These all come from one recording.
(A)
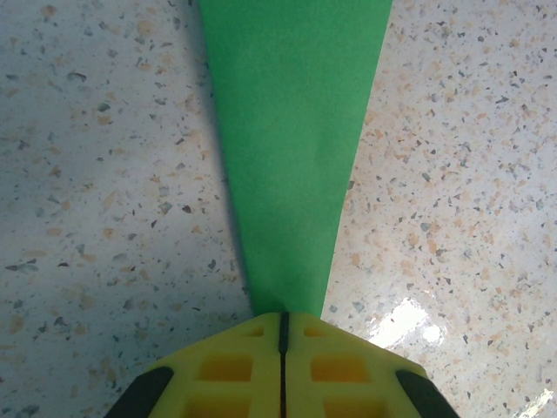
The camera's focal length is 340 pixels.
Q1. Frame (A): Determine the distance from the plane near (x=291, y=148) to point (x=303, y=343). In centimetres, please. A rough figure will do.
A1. 5 cm.

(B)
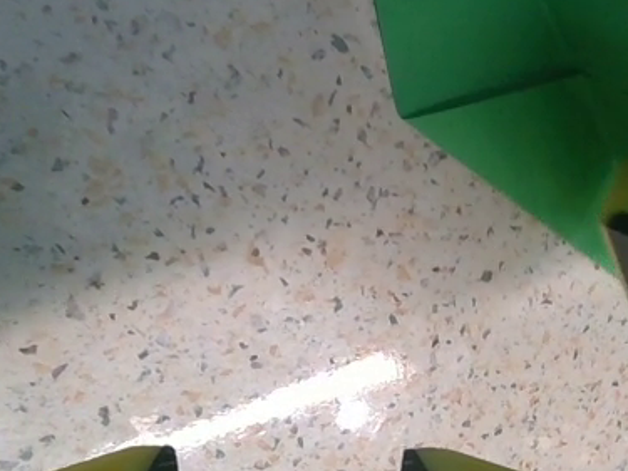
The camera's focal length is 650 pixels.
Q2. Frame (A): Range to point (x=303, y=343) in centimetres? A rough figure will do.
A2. 7 cm.

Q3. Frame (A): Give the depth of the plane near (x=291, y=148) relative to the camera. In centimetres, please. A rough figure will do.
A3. 10 cm.

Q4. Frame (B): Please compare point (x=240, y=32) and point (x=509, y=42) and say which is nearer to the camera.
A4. Point (x=240, y=32).

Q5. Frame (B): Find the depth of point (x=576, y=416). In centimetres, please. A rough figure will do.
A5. 20 cm.

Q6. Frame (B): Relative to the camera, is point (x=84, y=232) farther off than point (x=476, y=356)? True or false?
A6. False.

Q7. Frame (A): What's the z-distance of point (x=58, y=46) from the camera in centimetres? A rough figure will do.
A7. 9 cm.

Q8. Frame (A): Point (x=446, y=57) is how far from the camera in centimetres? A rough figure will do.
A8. 11 cm.

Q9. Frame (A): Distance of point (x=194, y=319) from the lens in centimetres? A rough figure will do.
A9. 9 cm.

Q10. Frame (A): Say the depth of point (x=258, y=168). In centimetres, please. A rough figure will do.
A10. 10 cm.

